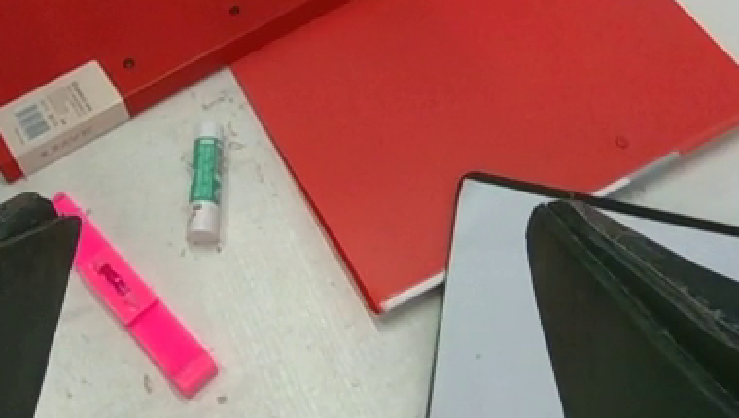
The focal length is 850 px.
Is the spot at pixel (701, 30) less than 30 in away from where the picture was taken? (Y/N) Y
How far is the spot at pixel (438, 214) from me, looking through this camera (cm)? 54.4 cm
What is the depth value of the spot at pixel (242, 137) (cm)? 57.9 cm
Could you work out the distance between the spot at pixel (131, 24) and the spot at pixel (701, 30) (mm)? 415 mm
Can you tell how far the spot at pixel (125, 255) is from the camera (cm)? 53.5 cm
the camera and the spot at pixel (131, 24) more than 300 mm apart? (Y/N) Y
